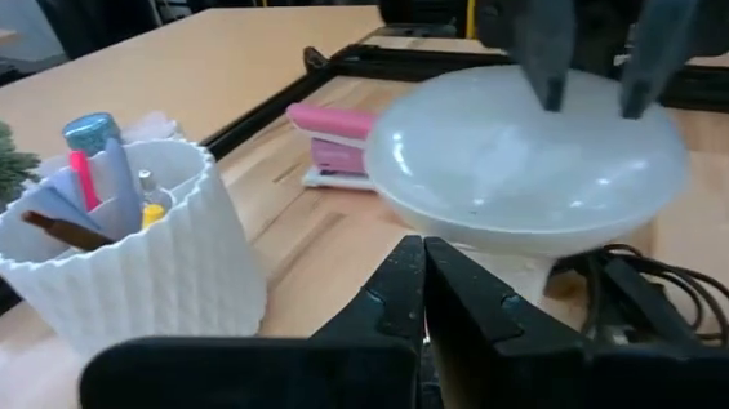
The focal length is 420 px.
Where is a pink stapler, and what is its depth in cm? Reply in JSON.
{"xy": [336, 127], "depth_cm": 36.8}
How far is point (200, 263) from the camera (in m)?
0.23
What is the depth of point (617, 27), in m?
0.16
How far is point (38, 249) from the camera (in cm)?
22.3
